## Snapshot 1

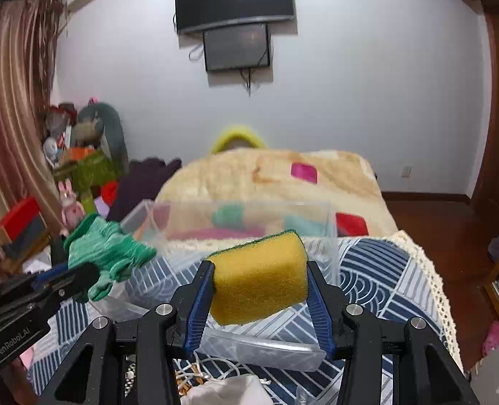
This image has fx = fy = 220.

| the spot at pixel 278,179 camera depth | 25.7 in |
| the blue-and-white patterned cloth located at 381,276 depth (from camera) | 7.6 in |
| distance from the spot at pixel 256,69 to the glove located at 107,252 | 55.2 in |
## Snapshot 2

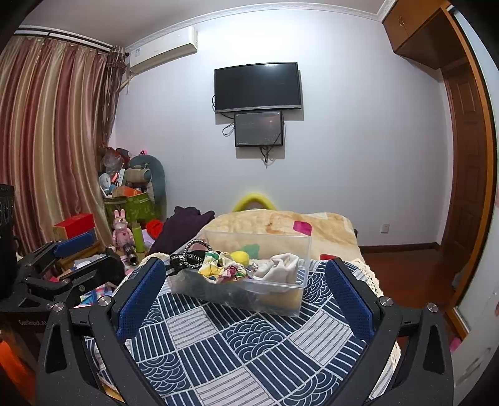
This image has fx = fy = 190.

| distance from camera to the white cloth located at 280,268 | 10.1 in |
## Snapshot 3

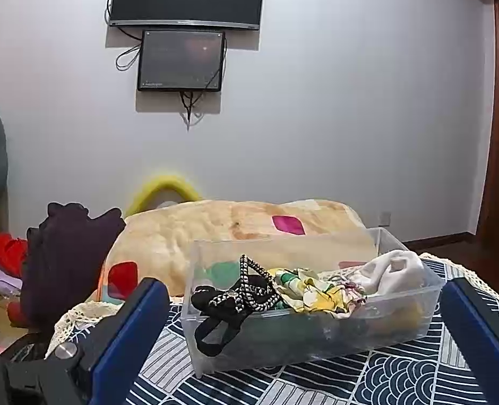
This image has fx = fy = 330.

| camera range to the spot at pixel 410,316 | 11.4 in |
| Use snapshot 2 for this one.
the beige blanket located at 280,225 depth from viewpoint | 33.4 in |
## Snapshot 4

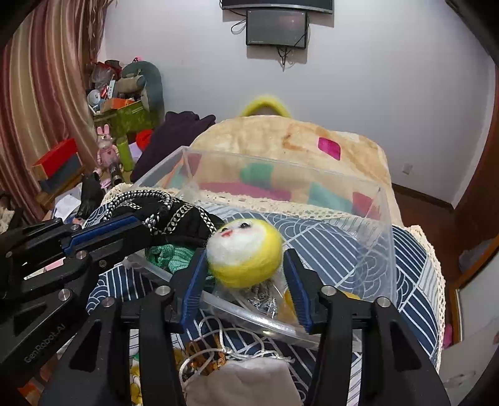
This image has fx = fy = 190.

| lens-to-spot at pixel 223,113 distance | 55.8 in |
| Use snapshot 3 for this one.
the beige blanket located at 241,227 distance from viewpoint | 33.4 in |
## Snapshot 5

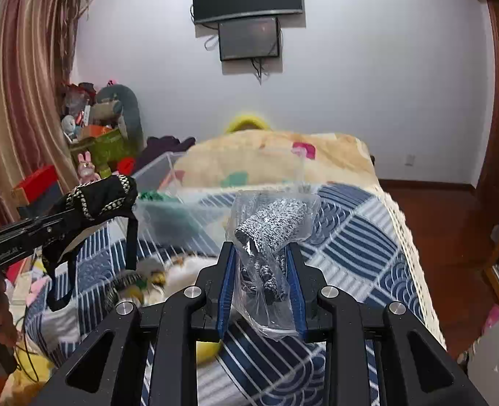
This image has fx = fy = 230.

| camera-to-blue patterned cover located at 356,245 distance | 9.0 in |
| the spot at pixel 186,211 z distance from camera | 9.2 in |
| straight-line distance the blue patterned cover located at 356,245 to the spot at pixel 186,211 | 7.4 in |
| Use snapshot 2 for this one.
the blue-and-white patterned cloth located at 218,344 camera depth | 9.0 in |
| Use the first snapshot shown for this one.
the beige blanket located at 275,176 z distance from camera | 26.2 in |
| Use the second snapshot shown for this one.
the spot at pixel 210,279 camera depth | 10.0 in |
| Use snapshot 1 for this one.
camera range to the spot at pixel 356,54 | 42.4 in |
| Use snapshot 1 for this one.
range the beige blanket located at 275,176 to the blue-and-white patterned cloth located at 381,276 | 19.7 in |
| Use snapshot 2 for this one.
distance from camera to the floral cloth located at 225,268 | 10.5 in |
